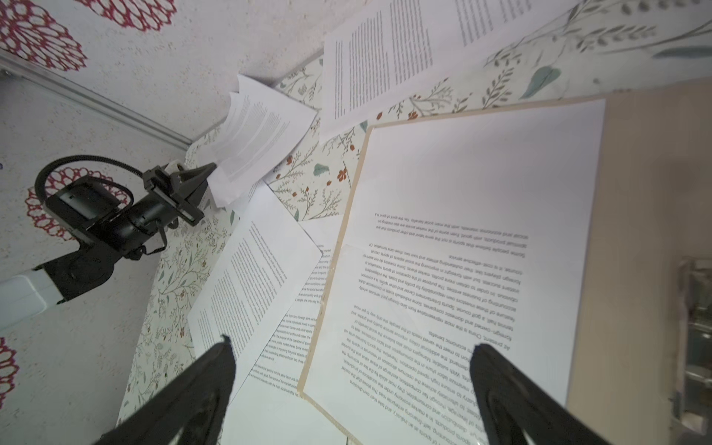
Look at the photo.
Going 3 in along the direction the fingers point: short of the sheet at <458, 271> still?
Yes.

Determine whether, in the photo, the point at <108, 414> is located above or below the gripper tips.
The point at <108, 414> appears below the gripper tips in the photo.

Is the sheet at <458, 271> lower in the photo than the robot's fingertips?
No.

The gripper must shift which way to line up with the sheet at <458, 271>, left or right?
Easy: right.

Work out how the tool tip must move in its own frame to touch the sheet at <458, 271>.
It's 3.6 in to the right, 1.9 in down and 4.2 in forward.

